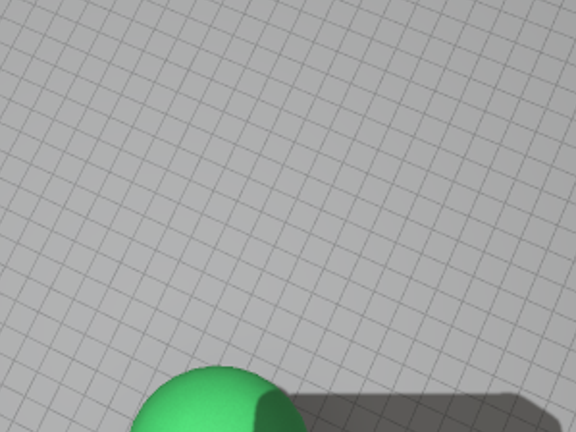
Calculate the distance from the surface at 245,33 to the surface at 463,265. The distance is about 0.137 meters.
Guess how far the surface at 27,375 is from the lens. Its depth is about 0.272 meters.
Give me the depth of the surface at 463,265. It's 0.290 meters away.
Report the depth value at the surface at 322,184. Approximately 0.296 meters.
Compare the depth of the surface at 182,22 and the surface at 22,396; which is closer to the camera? Going with the surface at 22,396.
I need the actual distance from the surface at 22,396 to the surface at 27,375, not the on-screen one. About 0.009 meters.
